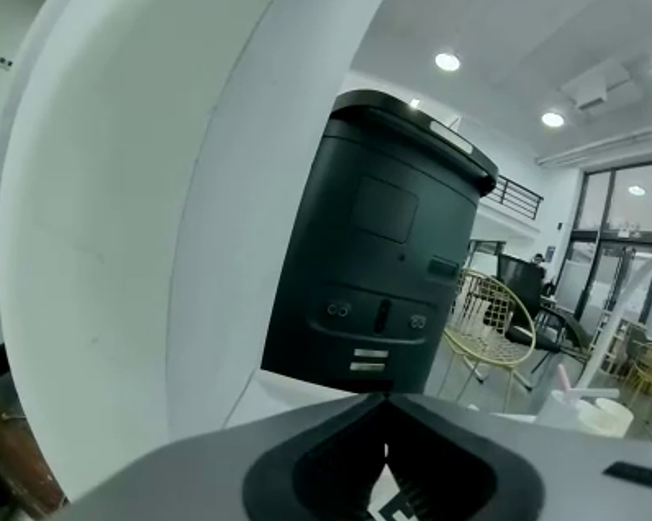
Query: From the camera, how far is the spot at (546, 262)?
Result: Depth: 4.49 metres.
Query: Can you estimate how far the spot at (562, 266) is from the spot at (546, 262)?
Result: It's about 0.42 metres.
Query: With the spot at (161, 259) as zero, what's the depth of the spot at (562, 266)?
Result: Approximately 4.02 metres.
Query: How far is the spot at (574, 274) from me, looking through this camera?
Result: Approximately 3.75 metres.
